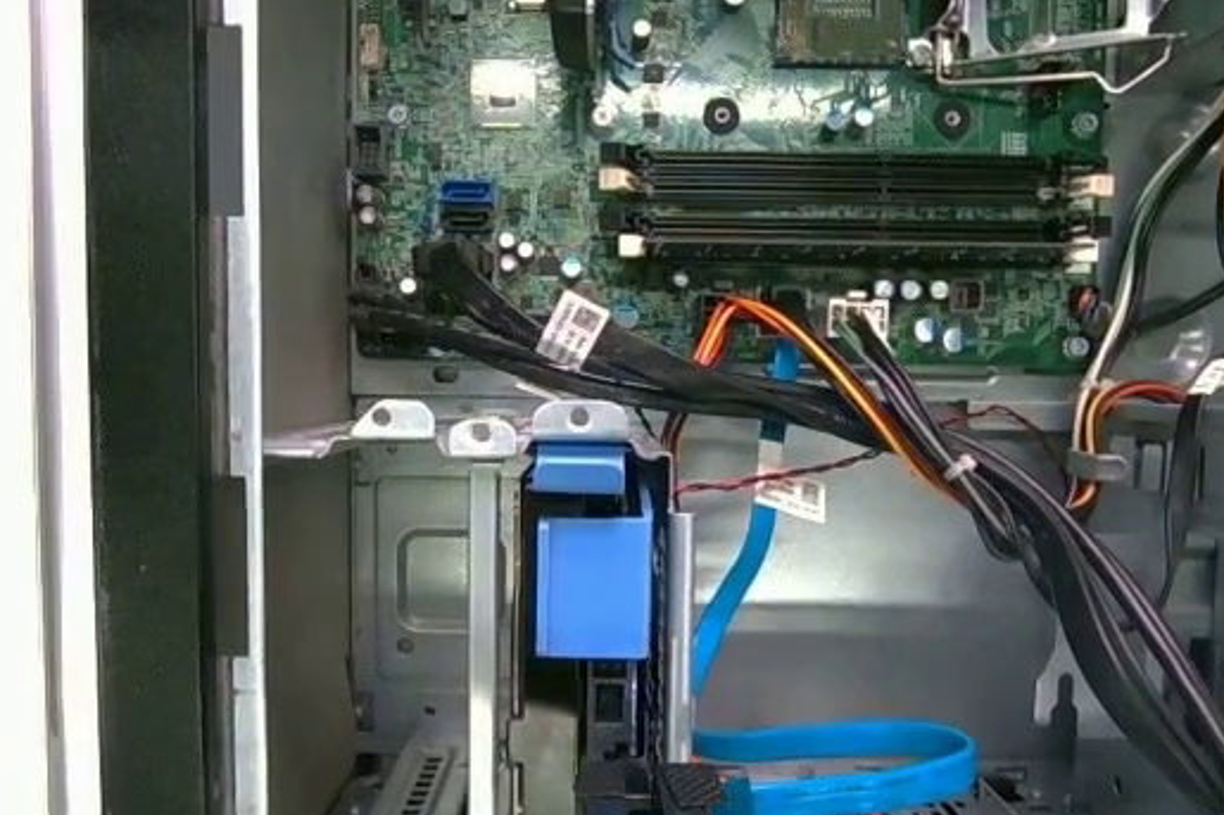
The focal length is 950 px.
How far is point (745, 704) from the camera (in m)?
0.34
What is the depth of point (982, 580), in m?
0.34
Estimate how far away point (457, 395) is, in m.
0.33
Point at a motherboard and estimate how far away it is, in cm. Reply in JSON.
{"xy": [647, 81], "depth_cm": 30.9}
